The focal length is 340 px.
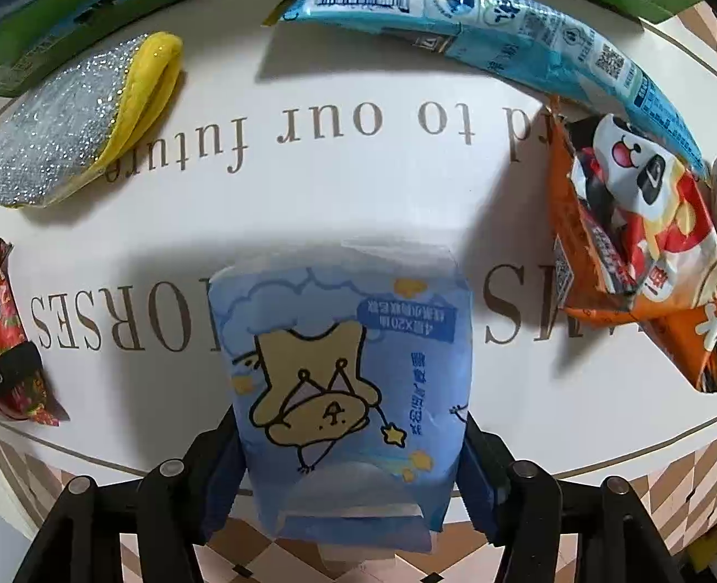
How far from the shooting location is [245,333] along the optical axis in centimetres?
7.7

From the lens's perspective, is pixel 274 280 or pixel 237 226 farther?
pixel 237 226

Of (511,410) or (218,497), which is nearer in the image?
(218,497)

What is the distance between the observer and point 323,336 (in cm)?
7.6

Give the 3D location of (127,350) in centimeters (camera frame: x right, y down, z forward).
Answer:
(-10.9, 2.6, 13.2)

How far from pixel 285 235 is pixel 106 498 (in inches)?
4.00

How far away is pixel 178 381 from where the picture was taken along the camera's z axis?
0.440 ft

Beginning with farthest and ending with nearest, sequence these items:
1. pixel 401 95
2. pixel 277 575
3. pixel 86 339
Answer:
pixel 277 575, pixel 86 339, pixel 401 95

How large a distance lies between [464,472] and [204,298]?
11.1 cm

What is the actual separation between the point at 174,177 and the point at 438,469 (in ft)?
0.449

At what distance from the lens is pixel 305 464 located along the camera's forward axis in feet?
0.273

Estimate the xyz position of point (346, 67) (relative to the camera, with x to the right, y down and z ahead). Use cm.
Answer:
(-0.4, -8.2, 10.6)

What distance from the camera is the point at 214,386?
134mm

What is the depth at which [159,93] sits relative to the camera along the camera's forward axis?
9.5 centimetres

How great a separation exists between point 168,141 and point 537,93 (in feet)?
0.484

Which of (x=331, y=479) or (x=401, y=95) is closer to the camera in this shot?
(x=331, y=479)

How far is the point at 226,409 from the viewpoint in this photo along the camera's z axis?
136 mm

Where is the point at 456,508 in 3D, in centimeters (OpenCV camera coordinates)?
(5.2, 11.0, 14.4)

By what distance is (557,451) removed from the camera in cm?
13.8

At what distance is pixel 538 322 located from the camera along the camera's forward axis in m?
0.124

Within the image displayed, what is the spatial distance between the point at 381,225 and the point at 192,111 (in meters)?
0.088

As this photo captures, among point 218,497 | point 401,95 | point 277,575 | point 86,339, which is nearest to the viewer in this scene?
point 218,497

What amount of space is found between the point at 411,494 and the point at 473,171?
10.8 cm
